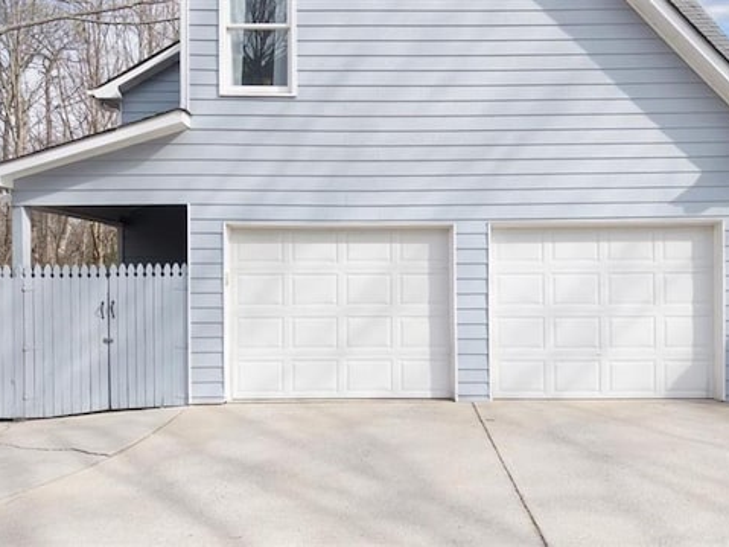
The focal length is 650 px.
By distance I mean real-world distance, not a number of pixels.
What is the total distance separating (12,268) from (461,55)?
5.85m

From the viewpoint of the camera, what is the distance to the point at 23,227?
7.80 meters

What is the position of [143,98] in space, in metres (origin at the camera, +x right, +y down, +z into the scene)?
(-3.44, -2.73, 10.27)

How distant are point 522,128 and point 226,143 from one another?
11.8ft

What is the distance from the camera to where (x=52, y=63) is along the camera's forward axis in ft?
64.3

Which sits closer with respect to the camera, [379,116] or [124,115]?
[379,116]

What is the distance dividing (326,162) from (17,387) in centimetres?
440

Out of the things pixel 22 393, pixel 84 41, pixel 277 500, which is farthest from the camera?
pixel 84 41

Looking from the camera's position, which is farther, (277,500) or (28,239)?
(28,239)

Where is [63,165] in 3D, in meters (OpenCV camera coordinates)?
(-3.53, -1.27, 7.73)

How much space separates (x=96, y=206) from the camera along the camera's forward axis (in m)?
7.95

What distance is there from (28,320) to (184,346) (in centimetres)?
177

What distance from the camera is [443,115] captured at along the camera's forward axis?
7918mm

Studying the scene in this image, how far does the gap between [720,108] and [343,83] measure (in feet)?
14.9

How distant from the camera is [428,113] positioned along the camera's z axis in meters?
7.92

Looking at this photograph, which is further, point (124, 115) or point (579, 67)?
point (124, 115)

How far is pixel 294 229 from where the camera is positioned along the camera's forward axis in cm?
802

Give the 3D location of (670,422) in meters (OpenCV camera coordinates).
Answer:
(3.22, 1.57, 6.85)

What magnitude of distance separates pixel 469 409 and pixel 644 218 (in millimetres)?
3120

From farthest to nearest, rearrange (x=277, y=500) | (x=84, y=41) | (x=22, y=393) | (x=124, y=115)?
(x=84, y=41), (x=124, y=115), (x=22, y=393), (x=277, y=500)

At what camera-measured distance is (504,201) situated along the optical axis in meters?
7.93

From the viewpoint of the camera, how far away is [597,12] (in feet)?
25.7

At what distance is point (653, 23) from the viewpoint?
7.68 meters
